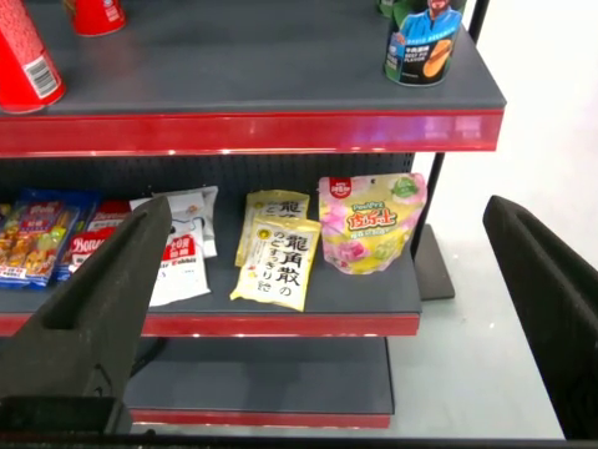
Which sits in front relative to the camera, the point at [437, 262] or the point at [105, 105]?
A: the point at [105, 105]
B: the point at [437, 262]
-> A: the point at [105, 105]
How much farther from the viewer is the point at [486, 182] than the point at [436, 130]?
A: 1264 millimetres
B: 480 millimetres
C: 779 millimetres
-> A: 1264 millimetres
Can you tell me which is farther away, the point at [171, 287] or the point at [172, 38]?
A: the point at [171, 287]
B: the point at [172, 38]
-> A: the point at [171, 287]
I'd like to know the distance between the point at [323, 69] and the point at [172, 38].
A: 208 millimetres
B: 112 millimetres
-> A: 208 millimetres
What depth does the camera see the point at [323, 69] at?
A: 167 millimetres
B: 445 millimetres
C: 272 millimetres
D: 102 millimetres
-> B: 445 millimetres
I want to know how far the point at [436, 130] is from the point at [105, 105].
A: 533 millimetres
B: 329 millimetres
-> B: 329 millimetres
